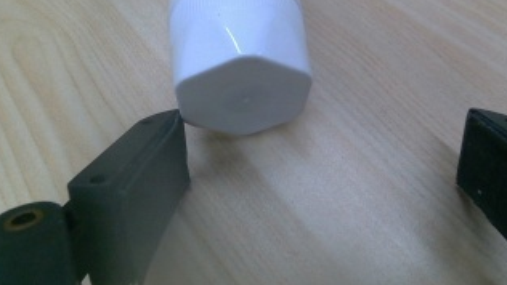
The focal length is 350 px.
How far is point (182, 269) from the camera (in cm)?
9.7
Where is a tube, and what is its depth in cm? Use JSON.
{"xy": [241, 66], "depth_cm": 8.3}
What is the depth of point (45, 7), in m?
0.14
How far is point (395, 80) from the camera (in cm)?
12.1
